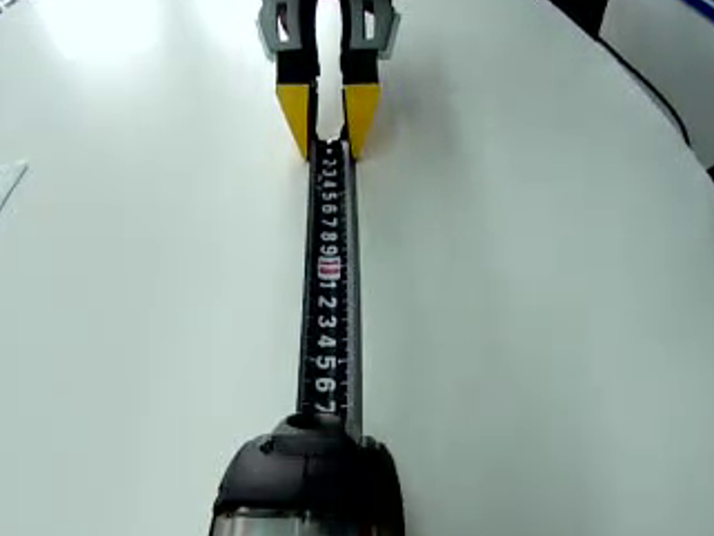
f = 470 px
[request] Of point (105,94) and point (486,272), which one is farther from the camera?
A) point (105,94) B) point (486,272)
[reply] A
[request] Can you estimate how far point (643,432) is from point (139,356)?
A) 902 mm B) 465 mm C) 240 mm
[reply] C
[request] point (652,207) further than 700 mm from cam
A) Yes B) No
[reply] B
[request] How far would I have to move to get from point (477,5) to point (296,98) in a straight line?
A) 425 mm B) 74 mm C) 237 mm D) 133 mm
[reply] A
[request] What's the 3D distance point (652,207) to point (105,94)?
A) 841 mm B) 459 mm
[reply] B
